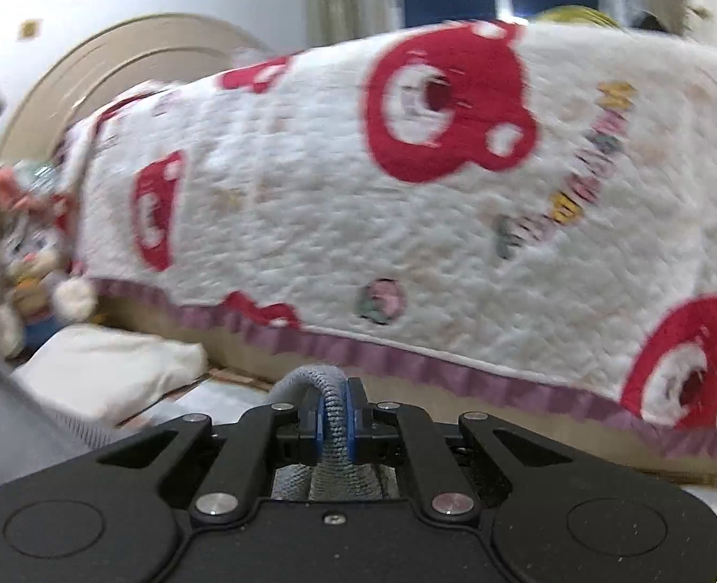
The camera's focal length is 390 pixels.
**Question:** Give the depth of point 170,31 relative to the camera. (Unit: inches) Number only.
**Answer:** 51.8

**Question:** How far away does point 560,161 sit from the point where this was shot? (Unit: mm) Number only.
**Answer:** 389

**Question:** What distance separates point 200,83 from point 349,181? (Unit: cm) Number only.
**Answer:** 41.7

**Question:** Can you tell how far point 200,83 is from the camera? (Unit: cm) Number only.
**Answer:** 65.4

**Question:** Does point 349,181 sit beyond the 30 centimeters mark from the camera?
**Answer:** yes

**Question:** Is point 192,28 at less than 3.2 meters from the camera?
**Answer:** yes

